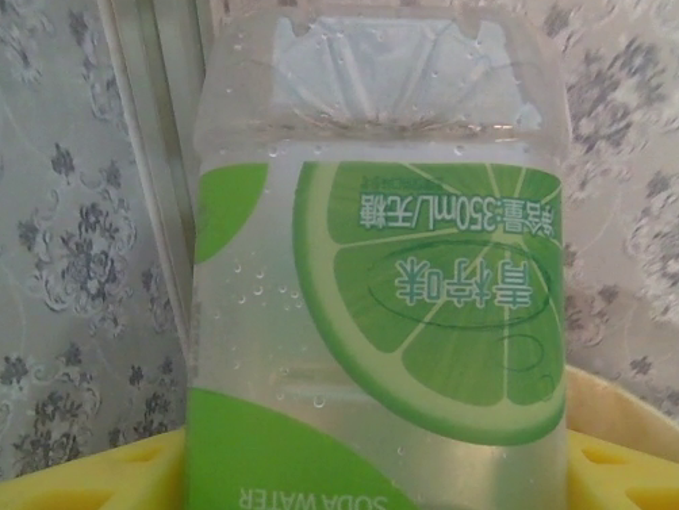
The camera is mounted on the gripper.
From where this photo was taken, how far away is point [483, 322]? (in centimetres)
6.5 cm

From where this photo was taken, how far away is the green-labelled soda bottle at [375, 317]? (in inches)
2.6 in

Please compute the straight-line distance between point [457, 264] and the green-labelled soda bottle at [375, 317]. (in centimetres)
1.2 cm

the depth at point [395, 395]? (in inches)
2.5 in

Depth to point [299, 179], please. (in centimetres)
7.0 cm

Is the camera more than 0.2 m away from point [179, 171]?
Yes

